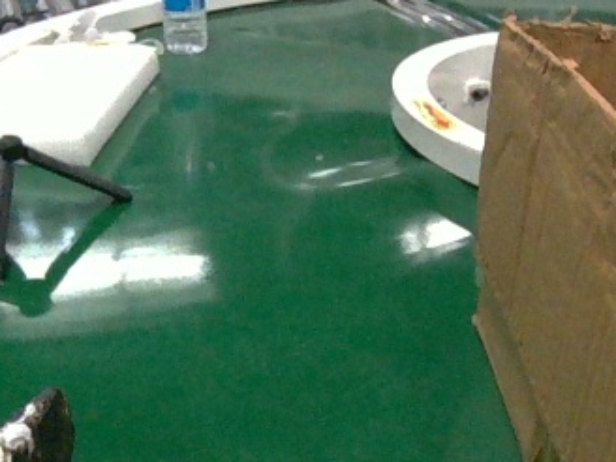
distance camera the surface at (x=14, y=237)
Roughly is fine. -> 0.62 metres
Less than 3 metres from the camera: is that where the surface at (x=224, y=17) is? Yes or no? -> yes
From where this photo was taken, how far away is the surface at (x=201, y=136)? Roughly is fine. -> 0.83 metres
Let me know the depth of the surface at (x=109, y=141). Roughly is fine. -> 0.81 metres
